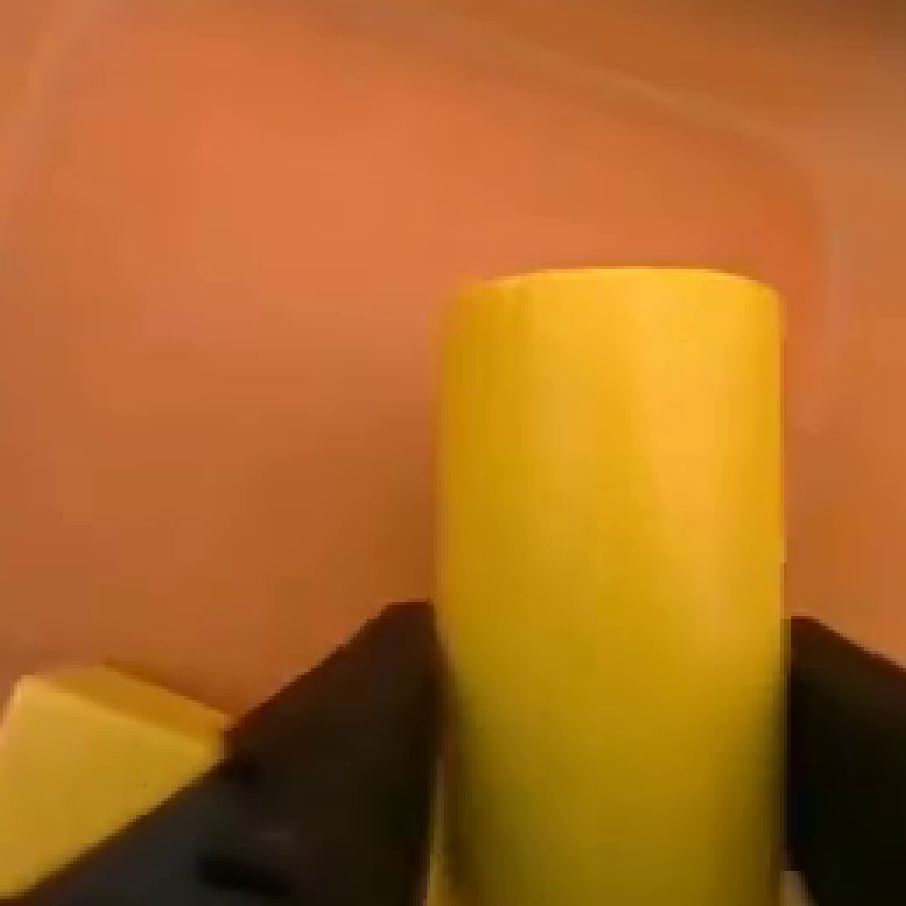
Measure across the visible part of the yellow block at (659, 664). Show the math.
Actual size ≈ 2.8 cm
Edges: (449, 664), (781, 664)
Size in pixels = 781 - 449 = 332 px
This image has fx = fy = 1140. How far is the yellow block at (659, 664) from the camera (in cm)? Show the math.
Distance from the camera = focal length × actual size / size in pixels = 1140 × 2.8 / 332 = 9.6 cm
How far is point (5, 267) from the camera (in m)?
0.143
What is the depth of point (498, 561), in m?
0.094
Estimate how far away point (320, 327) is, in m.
0.147
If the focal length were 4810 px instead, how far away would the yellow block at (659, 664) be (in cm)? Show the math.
Distance from the camera = focal length × actual size / size in pixels = 4810 × 2.8 / 332 = 40.6 cm
